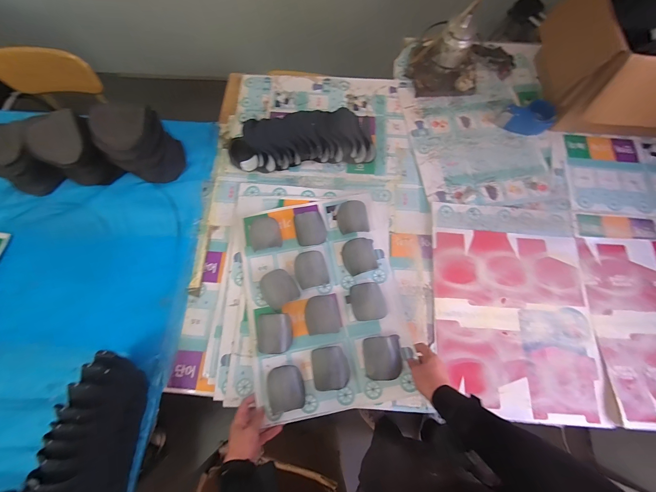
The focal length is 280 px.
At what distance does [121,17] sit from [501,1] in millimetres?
2140

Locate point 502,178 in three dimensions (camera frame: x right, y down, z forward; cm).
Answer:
(53.8, -20.7, 86.4)

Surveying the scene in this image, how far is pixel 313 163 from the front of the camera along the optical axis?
87.8 centimetres

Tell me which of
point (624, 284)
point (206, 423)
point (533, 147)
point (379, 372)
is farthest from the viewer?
point (206, 423)

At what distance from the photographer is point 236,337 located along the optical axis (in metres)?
0.71

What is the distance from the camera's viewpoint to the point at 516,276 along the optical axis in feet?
2.51

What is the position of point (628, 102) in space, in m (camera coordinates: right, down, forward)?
(1.157, -0.553, 1.080)

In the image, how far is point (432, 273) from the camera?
2.493ft

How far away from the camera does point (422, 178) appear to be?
85.5 centimetres

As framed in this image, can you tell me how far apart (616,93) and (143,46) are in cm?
250.4

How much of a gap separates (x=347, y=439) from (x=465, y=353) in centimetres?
92.8

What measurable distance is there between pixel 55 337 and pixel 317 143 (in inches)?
33.35

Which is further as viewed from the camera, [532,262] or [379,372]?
[532,262]

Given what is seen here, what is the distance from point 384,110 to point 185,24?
68.23 inches

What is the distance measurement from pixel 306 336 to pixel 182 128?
2.724 feet

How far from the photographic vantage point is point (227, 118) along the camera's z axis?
0.93 meters

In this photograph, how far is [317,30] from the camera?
2.04 metres

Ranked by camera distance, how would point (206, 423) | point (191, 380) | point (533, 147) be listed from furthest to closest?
point (206, 423), point (533, 147), point (191, 380)

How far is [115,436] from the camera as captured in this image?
55.4 cm

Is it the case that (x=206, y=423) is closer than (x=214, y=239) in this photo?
No

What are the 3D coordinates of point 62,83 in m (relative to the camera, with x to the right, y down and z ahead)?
(-1.028, -0.629, 1.088)

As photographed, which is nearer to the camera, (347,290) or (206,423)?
(347,290)

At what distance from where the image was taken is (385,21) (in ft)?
6.28
